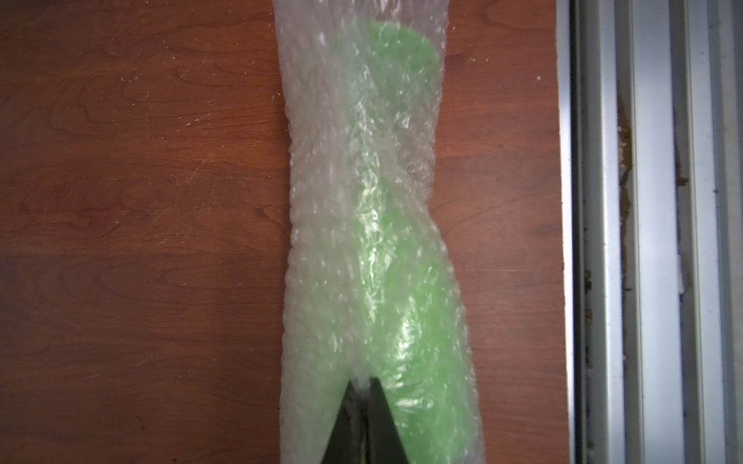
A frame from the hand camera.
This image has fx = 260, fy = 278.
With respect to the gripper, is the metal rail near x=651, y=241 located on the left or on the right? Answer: right
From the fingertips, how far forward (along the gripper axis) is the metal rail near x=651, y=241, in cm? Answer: ~7.6cm
